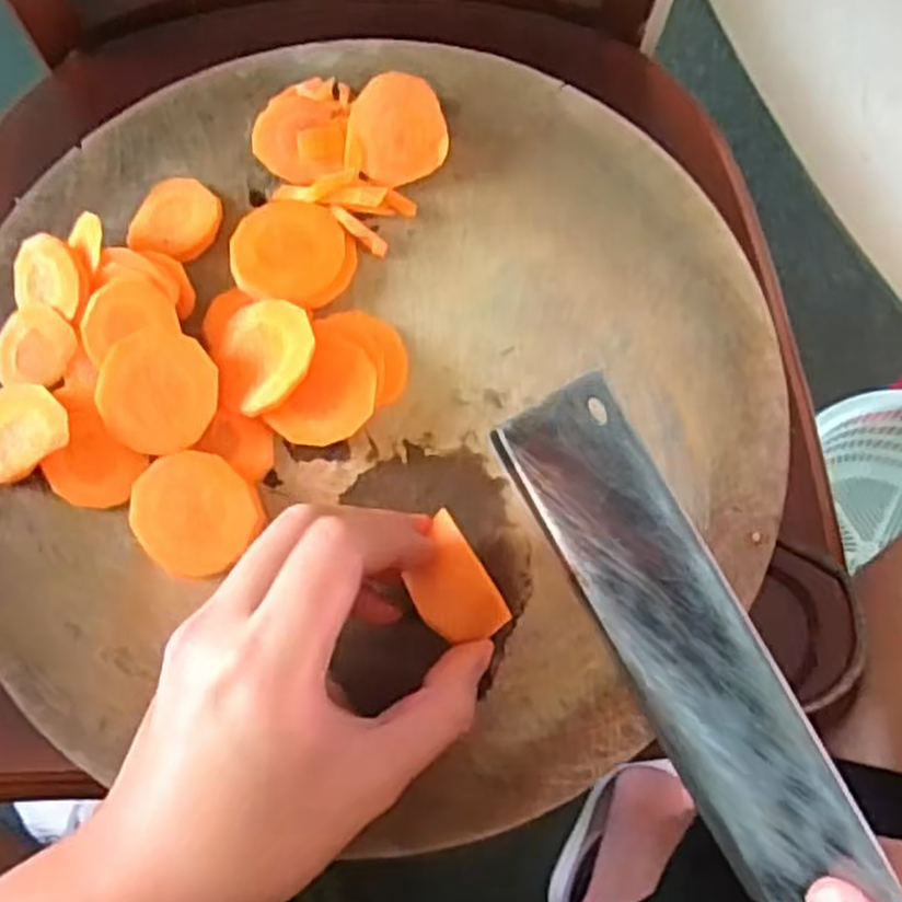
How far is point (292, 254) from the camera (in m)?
0.36
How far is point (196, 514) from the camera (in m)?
0.33
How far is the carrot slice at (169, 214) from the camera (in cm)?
37.1
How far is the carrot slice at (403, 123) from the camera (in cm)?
36.8
